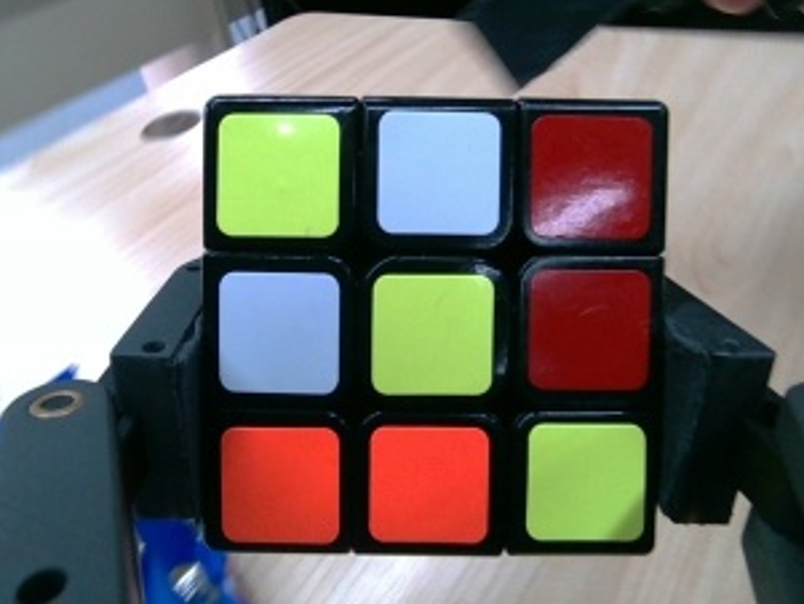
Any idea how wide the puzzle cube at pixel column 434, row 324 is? 6.2 cm
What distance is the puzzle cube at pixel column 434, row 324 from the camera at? 7.7 cm
